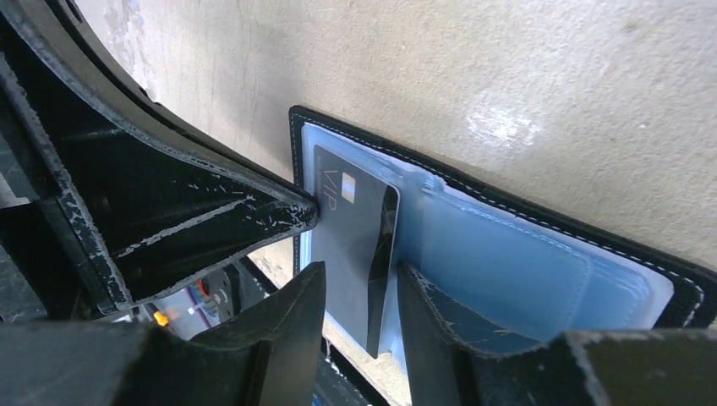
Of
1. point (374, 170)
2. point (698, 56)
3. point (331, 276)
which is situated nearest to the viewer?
point (698, 56)

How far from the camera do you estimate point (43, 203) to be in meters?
0.101

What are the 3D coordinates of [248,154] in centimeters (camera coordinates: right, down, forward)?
(-7.1, -3.3, 22.2)

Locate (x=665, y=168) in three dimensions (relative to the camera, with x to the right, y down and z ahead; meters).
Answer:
(0.066, -0.009, 0.080)

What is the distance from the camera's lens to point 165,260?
13.9 centimetres

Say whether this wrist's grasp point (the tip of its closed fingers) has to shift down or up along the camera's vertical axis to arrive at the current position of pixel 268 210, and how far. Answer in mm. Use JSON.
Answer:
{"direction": "up", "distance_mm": 25}

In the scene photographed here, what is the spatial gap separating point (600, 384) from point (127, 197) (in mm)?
137

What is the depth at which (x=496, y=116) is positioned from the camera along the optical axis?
10.3 centimetres

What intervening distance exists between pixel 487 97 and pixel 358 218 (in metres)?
0.069

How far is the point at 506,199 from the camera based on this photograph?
10.6 centimetres

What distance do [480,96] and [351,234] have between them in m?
0.078

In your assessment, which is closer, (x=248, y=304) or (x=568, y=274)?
(x=568, y=274)

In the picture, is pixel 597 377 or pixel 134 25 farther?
pixel 134 25

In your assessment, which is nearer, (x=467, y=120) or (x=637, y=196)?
(x=637, y=196)

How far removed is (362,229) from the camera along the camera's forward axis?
15.1cm

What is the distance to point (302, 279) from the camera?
11.6 centimetres

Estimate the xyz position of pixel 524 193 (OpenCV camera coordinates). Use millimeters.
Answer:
(46, -4, 105)

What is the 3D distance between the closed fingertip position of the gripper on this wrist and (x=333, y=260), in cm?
2.9

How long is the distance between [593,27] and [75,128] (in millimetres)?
136

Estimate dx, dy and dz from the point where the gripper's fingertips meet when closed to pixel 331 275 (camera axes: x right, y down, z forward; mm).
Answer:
(-15, 7, 32)

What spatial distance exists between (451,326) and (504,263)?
3.8 centimetres

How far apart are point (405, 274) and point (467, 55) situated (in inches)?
2.71

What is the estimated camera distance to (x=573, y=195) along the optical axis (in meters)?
0.096

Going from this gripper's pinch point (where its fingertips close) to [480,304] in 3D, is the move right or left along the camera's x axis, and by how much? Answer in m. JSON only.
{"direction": "right", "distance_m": 0.040}

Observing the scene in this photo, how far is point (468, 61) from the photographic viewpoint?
10.3 centimetres

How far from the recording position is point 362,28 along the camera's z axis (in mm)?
126

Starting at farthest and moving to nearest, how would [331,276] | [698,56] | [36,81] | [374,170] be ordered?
[331,276] → [374,170] → [36,81] → [698,56]
